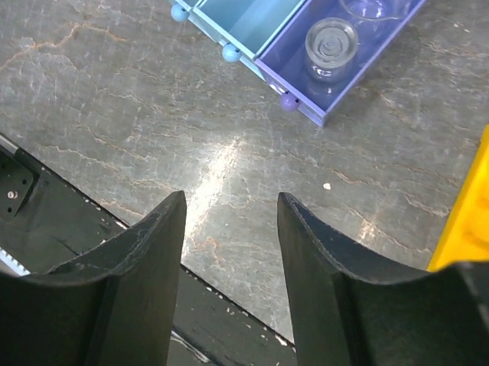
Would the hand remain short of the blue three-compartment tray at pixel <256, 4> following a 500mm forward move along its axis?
nope
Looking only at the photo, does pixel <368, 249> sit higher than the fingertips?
nope
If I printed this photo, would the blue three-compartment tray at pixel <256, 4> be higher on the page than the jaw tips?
yep
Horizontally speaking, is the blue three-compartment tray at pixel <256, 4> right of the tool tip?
yep
